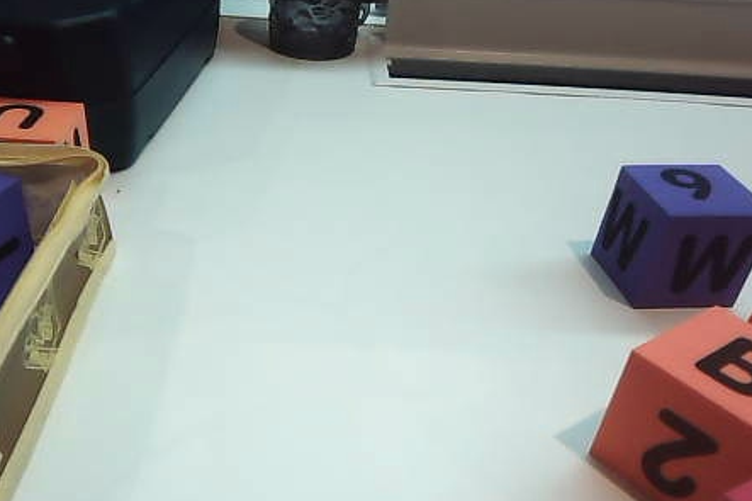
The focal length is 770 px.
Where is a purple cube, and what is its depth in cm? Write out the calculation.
Position in the image: (683, 231)
Endpoints: (683, 165), (683, 306)
Size in pixels = 306 − 165 = 141 px
Actual size ≈ 6.7 cm
Distance = focal length × actual size / size in pixels = 770 × 6.7 / 141 = 36.6 cm
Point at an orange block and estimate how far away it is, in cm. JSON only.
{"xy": [710, 406], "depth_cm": 24.0}
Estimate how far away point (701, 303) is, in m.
0.37
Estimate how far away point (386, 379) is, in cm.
31.9
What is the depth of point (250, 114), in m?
0.54
